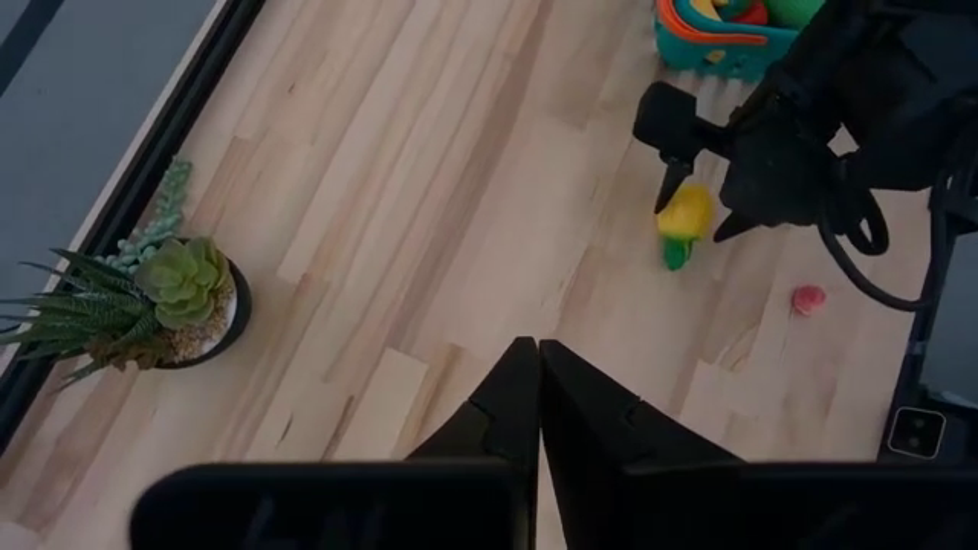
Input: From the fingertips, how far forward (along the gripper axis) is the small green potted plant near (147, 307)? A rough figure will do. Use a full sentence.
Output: Moving straight along its axis, the tool tip reaches the level of the small green potted plant near (147, 307) after 9 inches.
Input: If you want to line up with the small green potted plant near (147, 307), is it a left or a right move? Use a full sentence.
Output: To grasp the small green potted plant near (147, 307), the jaws have to slide left.
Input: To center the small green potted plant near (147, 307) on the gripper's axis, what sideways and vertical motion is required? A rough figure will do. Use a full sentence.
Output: To line the gripper up with the small green potted plant near (147, 307) in its own frame, it should move 10 inches to the left and 3 inches down.
